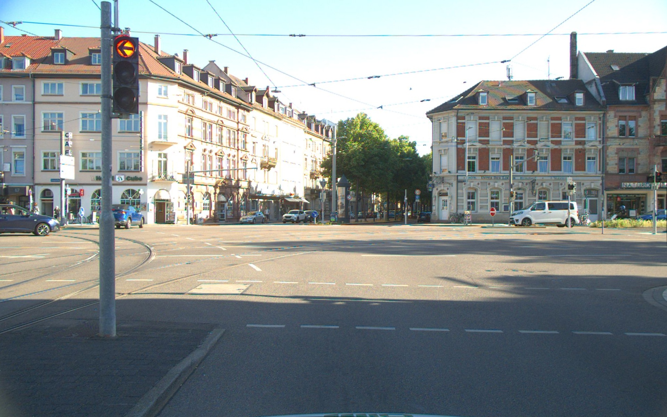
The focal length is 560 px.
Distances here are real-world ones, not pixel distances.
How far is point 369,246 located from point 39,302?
42.0 ft

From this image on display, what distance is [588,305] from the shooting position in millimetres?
8860

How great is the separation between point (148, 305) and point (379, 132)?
63208 millimetres

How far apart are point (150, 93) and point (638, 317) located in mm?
55802

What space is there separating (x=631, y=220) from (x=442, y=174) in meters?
21.6

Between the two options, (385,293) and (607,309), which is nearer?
(607,309)

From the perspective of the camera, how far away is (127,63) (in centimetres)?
606

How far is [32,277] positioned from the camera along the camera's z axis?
11.2 metres

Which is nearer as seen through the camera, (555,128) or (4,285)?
(4,285)

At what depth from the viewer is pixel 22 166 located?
57375 mm

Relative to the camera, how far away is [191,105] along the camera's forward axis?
61685 mm

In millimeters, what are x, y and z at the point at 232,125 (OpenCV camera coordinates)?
(-13642, -9660, 71969)

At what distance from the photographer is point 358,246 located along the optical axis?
20.2 metres

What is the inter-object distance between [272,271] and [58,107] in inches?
2104

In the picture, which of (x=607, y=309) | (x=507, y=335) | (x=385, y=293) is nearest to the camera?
(x=507, y=335)

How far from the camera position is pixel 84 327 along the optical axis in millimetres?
6673

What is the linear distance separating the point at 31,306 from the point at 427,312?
221 inches

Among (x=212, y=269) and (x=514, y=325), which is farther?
(x=212, y=269)

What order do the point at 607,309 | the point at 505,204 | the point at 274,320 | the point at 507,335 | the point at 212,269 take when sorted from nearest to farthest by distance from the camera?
the point at 507,335, the point at 274,320, the point at 607,309, the point at 212,269, the point at 505,204

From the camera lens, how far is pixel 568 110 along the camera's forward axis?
57.4 meters

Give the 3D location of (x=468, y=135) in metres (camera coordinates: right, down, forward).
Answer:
(13.36, -6.91, 58.11)

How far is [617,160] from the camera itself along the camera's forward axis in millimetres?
58216

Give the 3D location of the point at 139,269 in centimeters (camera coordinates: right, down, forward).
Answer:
(-447, 138, 1257)
